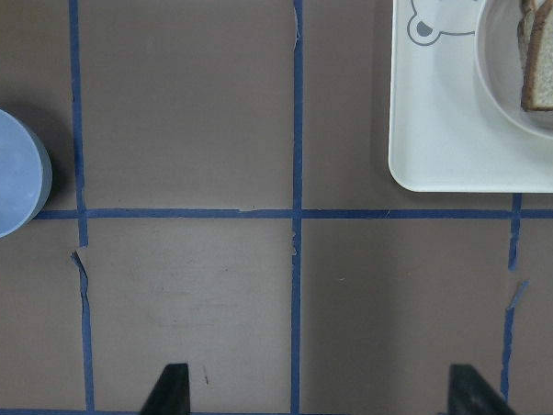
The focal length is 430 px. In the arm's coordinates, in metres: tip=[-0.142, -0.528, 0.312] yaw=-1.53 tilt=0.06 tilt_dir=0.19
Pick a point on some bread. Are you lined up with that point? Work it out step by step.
Bread: at (548, 82)
Spot straight below the gripper: (298, 257)
Offset right in the picture ≈ 0.251 m
Offset up in the picture ≈ 0.175 m
Picture right, in the arm's axes = (cos(yaw), sin(yaw)) = (cos(-1.53), sin(-1.53)) = (0.041, -0.999)
Picture up, in the arm's axes = (-sin(yaw), cos(yaw)) = (0.999, 0.041)
Move = offset right * picture right + offset up * picture up = 0.251 * (0.041, -0.999) + 0.175 * (0.999, 0.041) = (0.185, -0.244) m
New position = tip + move = (-0.142, -0.528) + (0.185, -0.244) = (0.043, -0.772) m
Length of the move = sqrt(0.185^2 + (-0.244)^2) = 0.306 m
Lined up (within 0.02 m)? 0.306 >= 0.02, so no
